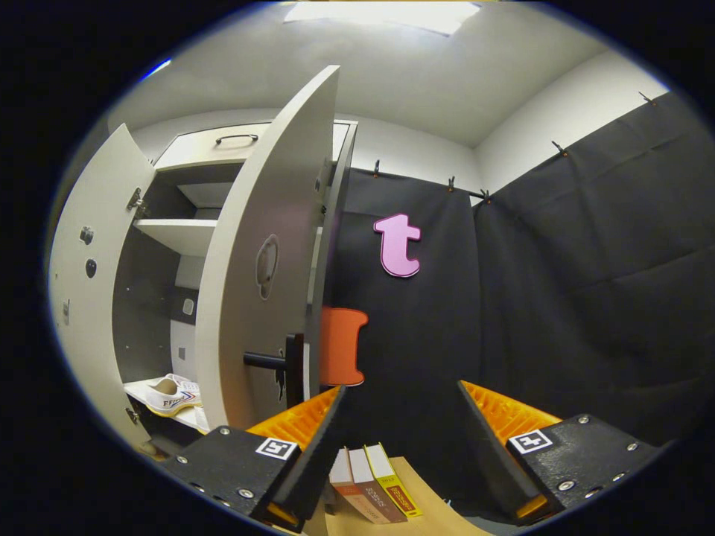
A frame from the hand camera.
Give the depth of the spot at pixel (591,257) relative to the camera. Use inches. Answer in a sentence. The z-distance from the camera to the spot at pixel (591,257) is 16.6 inches.
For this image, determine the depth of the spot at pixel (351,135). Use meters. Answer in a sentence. The camera sees the spot at pixel (351,135) at a depth of 0.465 meters.
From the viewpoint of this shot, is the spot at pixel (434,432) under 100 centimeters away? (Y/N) Y
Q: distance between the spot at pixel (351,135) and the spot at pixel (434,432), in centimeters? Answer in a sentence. The distance of the spot at pixel (351,135) from the spot at pixel (434,432) is about 108.0 centimeters.
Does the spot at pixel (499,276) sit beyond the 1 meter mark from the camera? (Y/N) N
